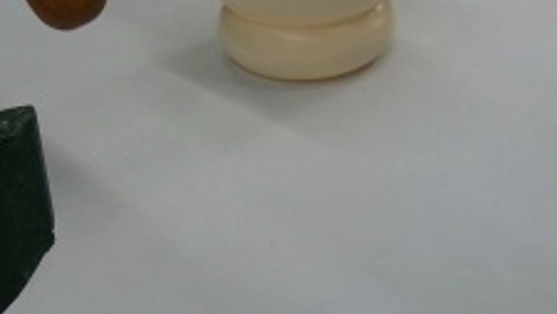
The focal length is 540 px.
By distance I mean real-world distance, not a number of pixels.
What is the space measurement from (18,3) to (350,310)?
374 mm

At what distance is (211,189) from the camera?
231 millimetres

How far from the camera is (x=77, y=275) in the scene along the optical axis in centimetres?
19.8

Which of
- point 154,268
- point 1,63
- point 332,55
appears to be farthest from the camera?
point 1,63

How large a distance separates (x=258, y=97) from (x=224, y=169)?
0.06 m

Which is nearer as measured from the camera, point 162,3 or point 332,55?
point 332,55

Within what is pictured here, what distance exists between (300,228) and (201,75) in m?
0.14

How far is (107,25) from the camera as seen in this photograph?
372 millimetres

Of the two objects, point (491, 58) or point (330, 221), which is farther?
point (491, 58)

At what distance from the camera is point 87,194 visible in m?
0.23

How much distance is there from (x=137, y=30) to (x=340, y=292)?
0.826 ft

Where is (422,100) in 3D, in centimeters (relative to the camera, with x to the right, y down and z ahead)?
(7.3, -2.9, 27.4)

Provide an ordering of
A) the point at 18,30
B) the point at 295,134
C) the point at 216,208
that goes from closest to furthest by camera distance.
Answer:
the point at 216,208 → the point at 295,134 → the point at 18,30

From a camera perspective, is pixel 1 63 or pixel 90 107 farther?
pixel 1 63

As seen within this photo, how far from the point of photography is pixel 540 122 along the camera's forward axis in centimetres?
25.2

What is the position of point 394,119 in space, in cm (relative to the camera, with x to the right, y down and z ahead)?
(5.7, -1.8, 26.2)

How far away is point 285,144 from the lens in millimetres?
252

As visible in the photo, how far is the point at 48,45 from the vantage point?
13.91 inches

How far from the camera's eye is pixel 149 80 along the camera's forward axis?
0.31 meters

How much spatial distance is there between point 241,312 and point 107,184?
0.306 ft

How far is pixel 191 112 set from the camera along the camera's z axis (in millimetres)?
278

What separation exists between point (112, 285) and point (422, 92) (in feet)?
0.58

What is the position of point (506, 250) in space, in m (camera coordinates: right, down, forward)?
(0.082, 0.034, 0.194)
